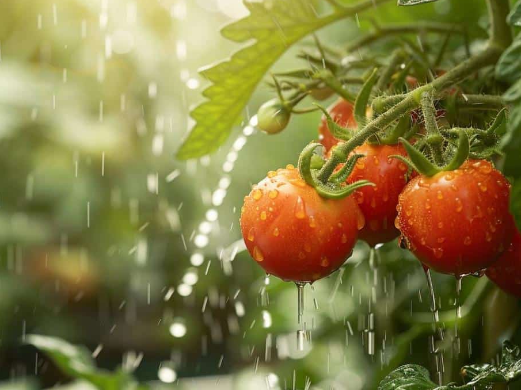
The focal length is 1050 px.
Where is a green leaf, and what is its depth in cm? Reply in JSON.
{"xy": [247, 63], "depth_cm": 48.6}
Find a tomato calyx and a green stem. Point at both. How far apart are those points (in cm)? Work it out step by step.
Tomato calyx: at (334, 178), depth ≈ 40.7 cm
Green stem: at (410, 103), depth ≈ 39.5 cm
Offset across the image ≈ 4.0 cm
Depth offset = 40.7 − 39.5 = 1.2 cm
Straight-line distance = √(offset across the image² + depth offset²) = √(4.0² + 1.2²) = 4.2 cm
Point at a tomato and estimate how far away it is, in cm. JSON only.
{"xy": [297, 227], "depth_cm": 39.8}
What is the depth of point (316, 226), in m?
0.396
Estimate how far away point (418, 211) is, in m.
0.387
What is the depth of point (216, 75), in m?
0.488
